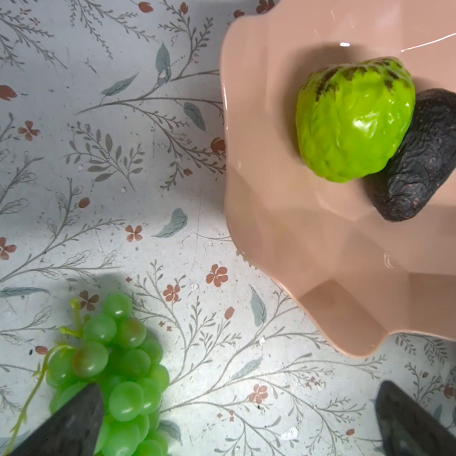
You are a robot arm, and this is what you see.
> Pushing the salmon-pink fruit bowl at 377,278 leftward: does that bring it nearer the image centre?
yes
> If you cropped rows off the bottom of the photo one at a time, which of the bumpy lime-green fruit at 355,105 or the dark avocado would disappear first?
the dark avocado
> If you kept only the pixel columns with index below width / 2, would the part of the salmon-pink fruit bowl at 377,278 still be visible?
no
